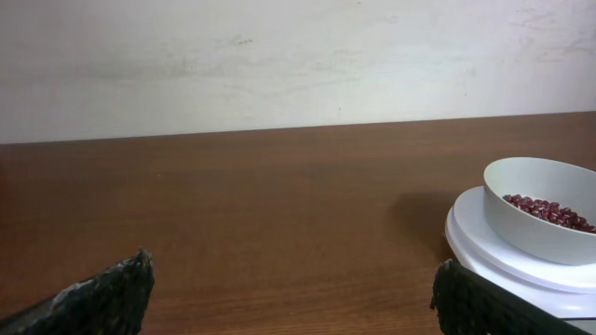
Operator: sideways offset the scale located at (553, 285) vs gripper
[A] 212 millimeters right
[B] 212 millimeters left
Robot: A
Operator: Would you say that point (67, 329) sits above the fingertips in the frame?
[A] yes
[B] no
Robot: B
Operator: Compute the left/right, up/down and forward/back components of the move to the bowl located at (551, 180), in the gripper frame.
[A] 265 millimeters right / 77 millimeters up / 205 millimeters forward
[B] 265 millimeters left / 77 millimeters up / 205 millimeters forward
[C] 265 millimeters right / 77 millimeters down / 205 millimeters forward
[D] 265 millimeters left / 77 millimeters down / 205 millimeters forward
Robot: C
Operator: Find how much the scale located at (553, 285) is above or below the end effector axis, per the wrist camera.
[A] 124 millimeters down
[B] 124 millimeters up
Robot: A
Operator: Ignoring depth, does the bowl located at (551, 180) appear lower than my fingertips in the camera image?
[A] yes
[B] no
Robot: B
